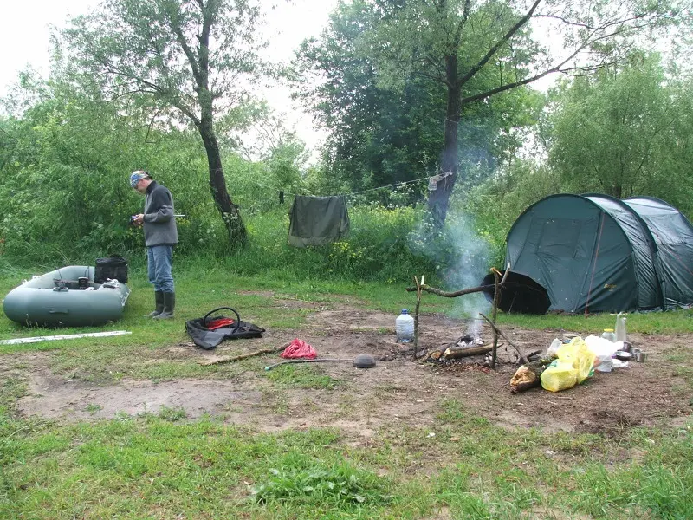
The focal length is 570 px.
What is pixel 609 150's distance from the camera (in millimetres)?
16031

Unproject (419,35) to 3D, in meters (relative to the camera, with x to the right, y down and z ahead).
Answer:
(1.33, -4.07, 10.43)

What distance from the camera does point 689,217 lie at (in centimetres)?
1616

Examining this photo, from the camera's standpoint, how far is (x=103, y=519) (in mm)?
2502

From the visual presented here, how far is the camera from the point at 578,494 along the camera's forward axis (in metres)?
2.64

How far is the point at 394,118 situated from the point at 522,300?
35.5ft

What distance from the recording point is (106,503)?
263 cm

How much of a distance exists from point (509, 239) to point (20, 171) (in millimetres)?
10638

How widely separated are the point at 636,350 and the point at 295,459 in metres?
3.80

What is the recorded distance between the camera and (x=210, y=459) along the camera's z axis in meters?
3.08

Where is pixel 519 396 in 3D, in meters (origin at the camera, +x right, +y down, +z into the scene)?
(1.29, 1.02, 4.29)

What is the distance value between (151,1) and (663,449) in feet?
33.7

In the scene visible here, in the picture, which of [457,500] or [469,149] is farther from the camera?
[469,149]

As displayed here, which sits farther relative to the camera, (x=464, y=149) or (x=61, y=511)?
(x=464, y=149)

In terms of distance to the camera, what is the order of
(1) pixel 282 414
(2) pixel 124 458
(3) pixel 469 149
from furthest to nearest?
1. (3) pixel 469 149
2. (1) pixel 282 414
3. (2) pixel 124 458

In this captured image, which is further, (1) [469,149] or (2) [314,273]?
(1) [469,149]

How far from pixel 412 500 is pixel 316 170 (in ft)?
58.2

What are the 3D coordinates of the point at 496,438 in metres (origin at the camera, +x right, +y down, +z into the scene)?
(0.90, 1.07, 3.43)

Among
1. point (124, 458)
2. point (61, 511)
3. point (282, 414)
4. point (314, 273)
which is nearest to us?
point (61, 511)

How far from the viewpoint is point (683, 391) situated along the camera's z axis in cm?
425

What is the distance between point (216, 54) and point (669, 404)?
9654 millimetres

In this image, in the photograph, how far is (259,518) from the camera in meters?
2.51

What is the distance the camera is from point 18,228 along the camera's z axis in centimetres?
1178
